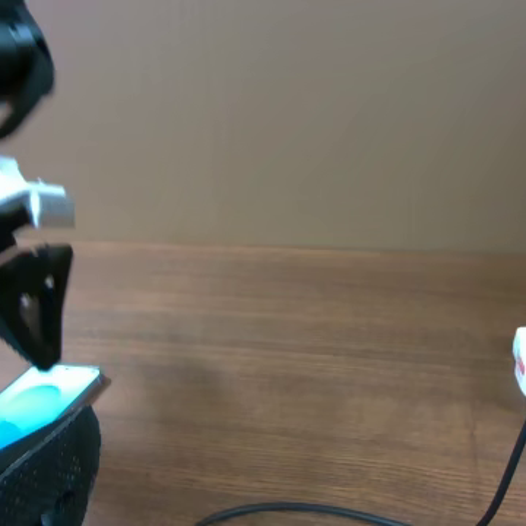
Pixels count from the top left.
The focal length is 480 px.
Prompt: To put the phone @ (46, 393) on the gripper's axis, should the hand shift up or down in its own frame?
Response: down

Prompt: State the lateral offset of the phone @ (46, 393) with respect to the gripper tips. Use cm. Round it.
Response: left: 23

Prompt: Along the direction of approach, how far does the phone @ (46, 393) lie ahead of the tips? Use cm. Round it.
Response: 22

